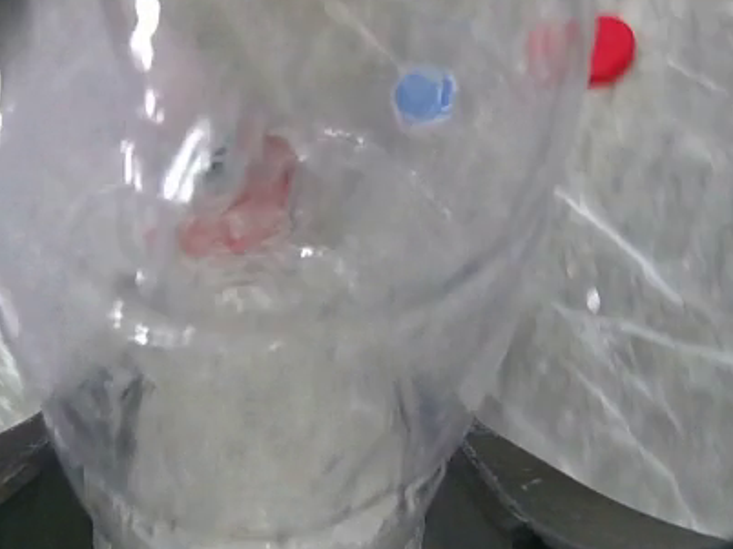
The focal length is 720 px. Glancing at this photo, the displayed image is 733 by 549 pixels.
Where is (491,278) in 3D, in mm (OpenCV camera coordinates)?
(54, 2, 321)

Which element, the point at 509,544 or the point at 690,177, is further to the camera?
the point at 690,177

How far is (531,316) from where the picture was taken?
309mm

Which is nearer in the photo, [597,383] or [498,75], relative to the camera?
[597,383]

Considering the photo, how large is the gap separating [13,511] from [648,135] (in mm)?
303

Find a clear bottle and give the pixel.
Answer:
(268, 314)

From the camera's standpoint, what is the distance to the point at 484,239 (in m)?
0.323

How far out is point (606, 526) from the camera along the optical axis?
0.076 m

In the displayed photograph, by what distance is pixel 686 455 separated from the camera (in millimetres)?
280

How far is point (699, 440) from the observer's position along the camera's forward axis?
280 millimetres

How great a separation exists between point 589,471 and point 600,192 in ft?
0.386

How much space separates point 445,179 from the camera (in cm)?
32.5

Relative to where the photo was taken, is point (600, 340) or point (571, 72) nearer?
point (600, 340)

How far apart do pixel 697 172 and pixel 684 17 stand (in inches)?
2.95

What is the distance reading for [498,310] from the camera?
1.048 feet

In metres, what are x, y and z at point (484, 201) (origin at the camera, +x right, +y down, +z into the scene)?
(0.052, -0.032, 0.326)

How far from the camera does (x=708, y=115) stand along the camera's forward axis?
0.316 metres

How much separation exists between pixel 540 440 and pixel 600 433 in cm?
2.3
